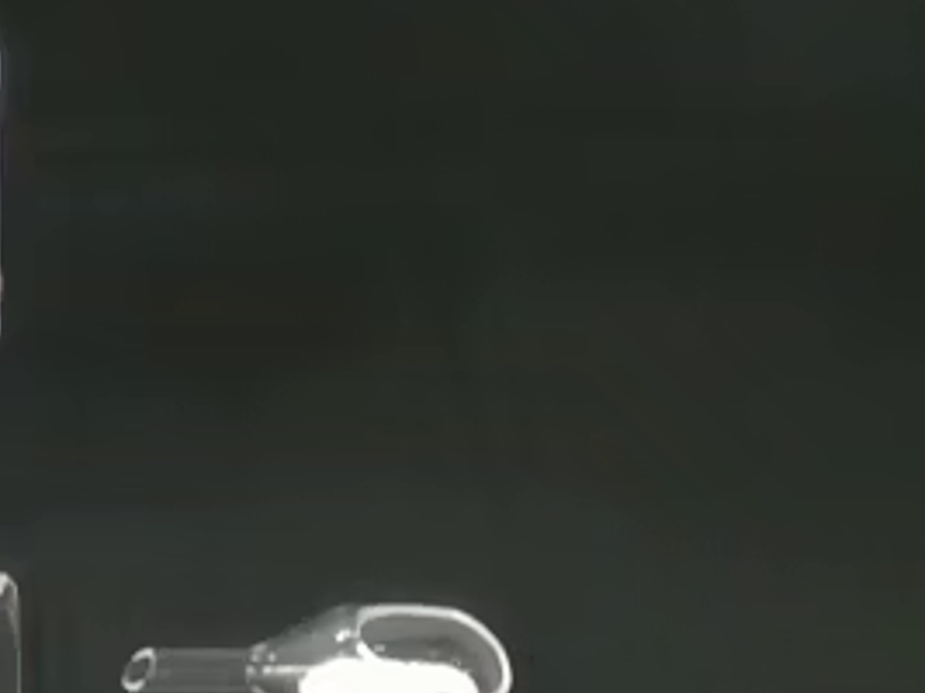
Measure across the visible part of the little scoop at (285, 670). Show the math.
Physical span ≈ 10.6 cm
Edge pixels: (126, 670), (511, 670)
Apparent span = 511 − 126 = 385 px
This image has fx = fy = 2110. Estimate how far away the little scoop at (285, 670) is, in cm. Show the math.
Distance from the camera = focal length × physical span / apparent span = 2110 × 10.6 / 385 = 58.1 cm
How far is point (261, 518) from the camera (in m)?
0.640
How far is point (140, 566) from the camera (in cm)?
62.5
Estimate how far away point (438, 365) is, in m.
0.691
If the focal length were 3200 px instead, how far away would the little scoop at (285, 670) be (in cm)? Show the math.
Distance from the camera = focal length × physical span / apparent span = 3200 × 10.6 / 385 = 88.1 cm
